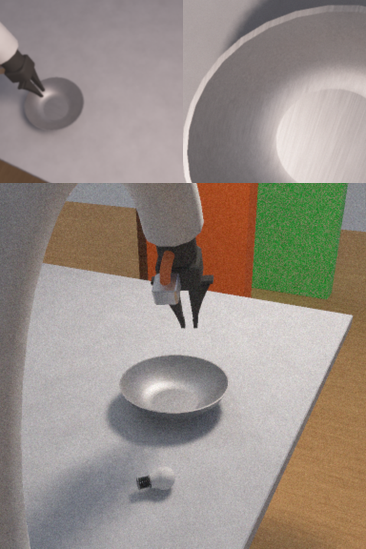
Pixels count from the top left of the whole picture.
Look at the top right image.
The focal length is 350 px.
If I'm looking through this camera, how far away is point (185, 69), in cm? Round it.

approximately 24cm

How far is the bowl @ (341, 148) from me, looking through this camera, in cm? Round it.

approximately 24cm

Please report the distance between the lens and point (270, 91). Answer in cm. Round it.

approximately 23cm

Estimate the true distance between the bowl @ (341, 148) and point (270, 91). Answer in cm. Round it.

approximately 6cm

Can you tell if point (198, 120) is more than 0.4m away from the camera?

no

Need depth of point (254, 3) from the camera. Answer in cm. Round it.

approximately 23cm

